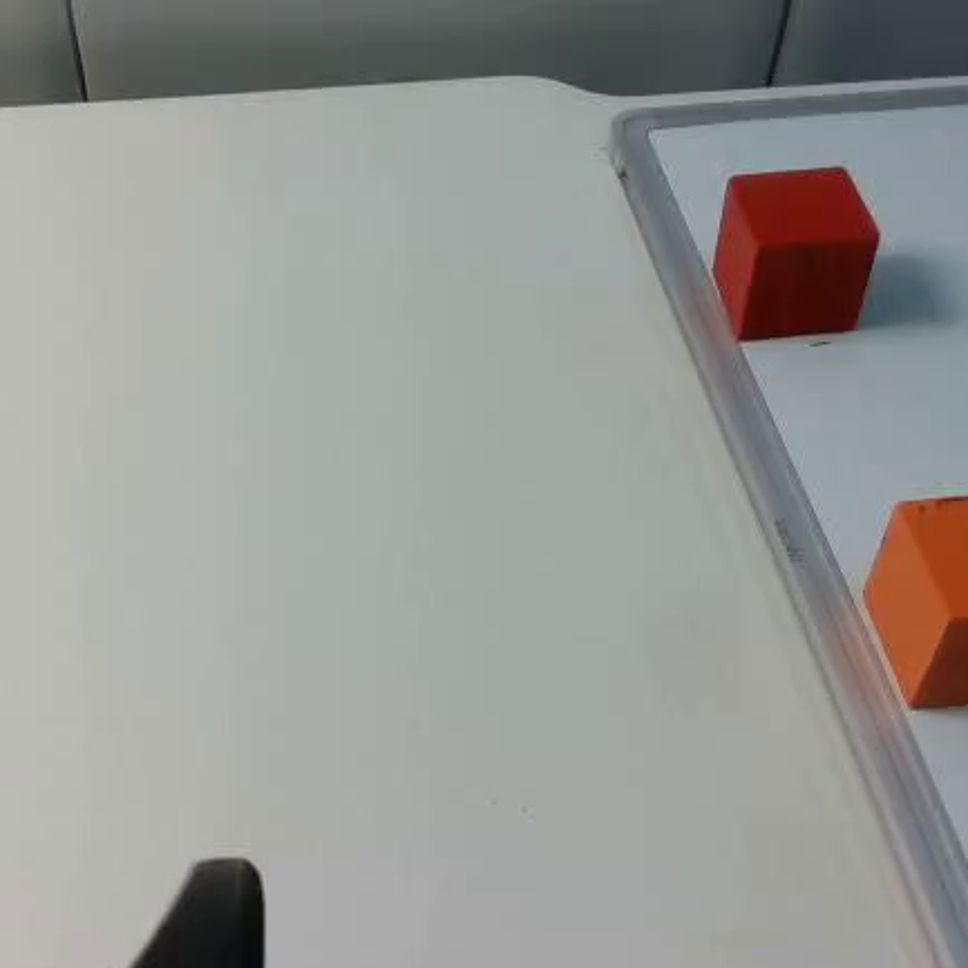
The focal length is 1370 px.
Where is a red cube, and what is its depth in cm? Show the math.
Location: (796, 247)
Edges: (713, 259), (878, 247)
Size in the image = √((878 − 713)² + (259 − 247)²) = 165 px
Physical size ≈ 6.9 cm
Depth = focal length × physical size / size in the image = 1370 × 6.9 / 165 = 57.3 cm
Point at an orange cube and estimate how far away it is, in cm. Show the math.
Location: (951, 593)
Edges: (951, 499), (951, 705)
Size in the image = 705 − 499 = 206 px
Physical size ≈ 6.8 cm
Depth = focal length × physical size / size in the image = 1370 × 6.8 / 206 = 45.2 cm
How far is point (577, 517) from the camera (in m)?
0.534
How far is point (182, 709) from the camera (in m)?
0.479
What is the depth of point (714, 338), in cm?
59.5
